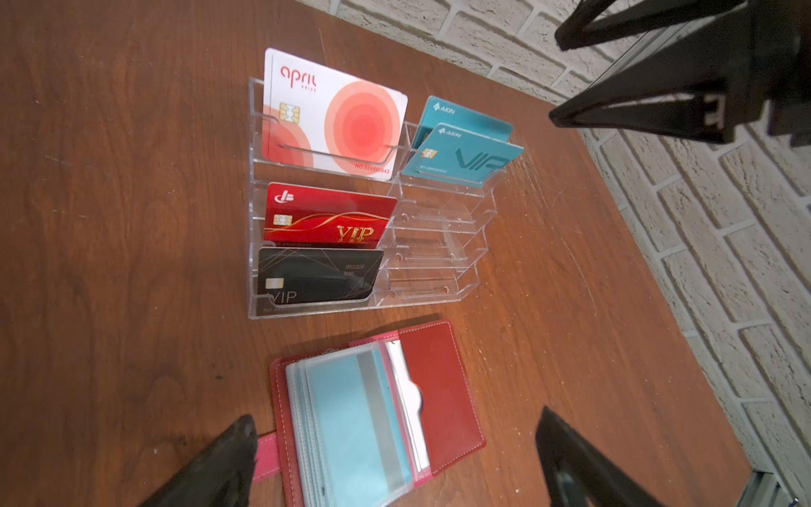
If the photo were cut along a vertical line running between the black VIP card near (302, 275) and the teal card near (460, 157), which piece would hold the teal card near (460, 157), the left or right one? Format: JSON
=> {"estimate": "right"}
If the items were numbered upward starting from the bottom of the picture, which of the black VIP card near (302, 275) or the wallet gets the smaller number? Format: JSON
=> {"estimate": "the wallet"}
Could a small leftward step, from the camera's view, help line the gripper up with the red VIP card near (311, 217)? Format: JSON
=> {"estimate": "yes"}
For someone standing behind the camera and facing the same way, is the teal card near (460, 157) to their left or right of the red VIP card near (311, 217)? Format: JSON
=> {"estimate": "right"}
